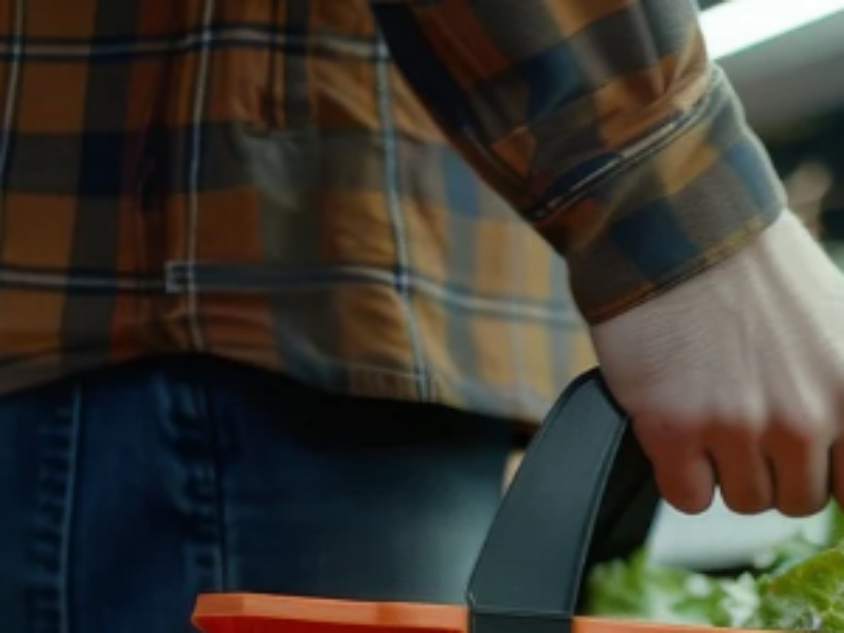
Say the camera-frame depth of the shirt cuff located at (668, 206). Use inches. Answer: 43.8
